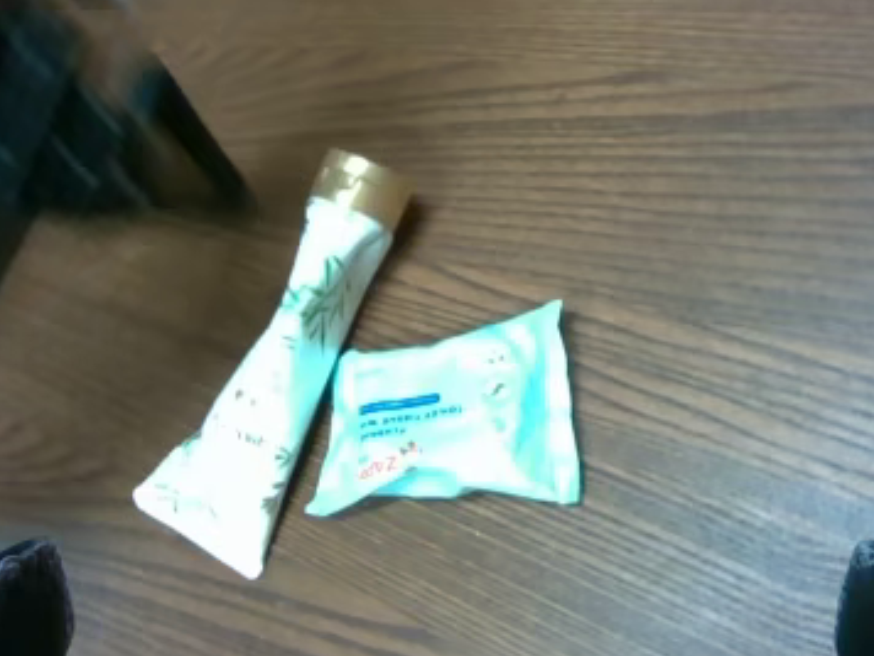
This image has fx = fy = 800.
Question: How far must the fingertips go to be at the teal pouch located at (452, 406)? Use cm. Leave out the unit.
Answer: 25.4

